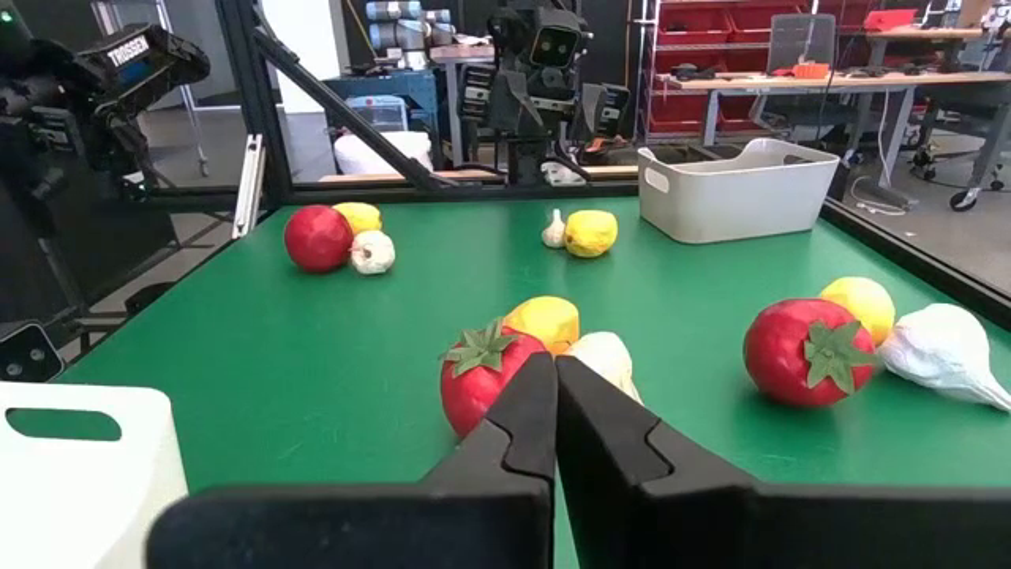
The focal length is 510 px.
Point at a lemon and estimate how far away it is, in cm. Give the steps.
Location: (591, 226)
Edge pixels: (564, 233), (616, 233)
Apparent size = 616 - 564 = 52 px
Actual size ~ 5.4 cm
Depth = focal length * actual size / apparent size = 510 * 5.4 / 52 = 53.0 cm
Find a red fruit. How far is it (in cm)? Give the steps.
Location: (809, 345)
Edge pixels: (809, 299), (809, 405)
Apparent size = 405 - 299 = 106 px
Actual size ~ 6.2 cm
Depth = focal length * actual size / apparent size = 510 * 6.2 / 106 = 29.8 cm
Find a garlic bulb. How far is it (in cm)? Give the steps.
Location: (373, 253)
Edge pixels: (351, 252), (394, 252)
Apparent size = 394 - 351 = 43 px
Actual size ~ 4.1 cm
Depth = focal length * actual size / apparent size = 510 * 4.1 / 43 = 48.6 cm
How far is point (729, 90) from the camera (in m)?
2.712
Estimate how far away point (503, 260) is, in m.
0.543
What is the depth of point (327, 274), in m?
0.524
